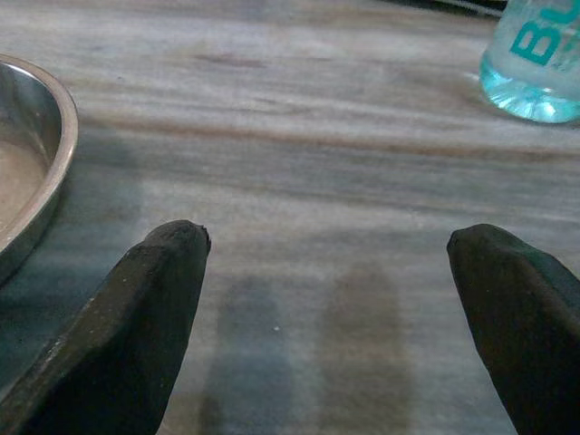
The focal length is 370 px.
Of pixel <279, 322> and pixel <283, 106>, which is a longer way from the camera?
pixel <283, 106>

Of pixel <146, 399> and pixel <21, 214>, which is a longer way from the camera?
pixel <21, 214>

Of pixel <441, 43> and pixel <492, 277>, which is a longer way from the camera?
pixel <441, 43>

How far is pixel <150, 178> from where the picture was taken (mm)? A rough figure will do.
approximately 146mm

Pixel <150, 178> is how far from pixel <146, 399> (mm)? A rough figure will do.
approximately 99mm

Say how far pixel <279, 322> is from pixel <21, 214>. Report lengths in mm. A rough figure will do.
approximately 78mm

